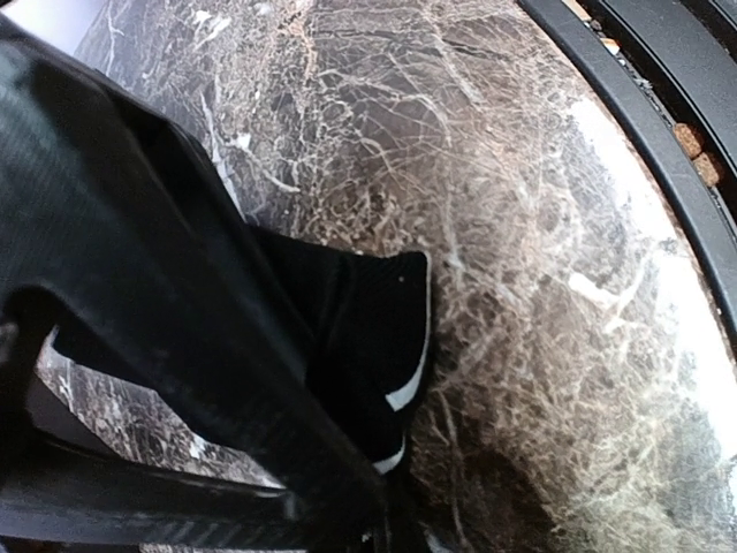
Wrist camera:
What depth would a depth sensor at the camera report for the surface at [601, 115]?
7.6 cm.
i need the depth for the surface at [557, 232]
8.1 cm.
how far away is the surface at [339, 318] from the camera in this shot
10.0 cm.
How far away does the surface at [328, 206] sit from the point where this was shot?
11.4 cm.
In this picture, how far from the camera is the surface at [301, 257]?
10.5 cm.
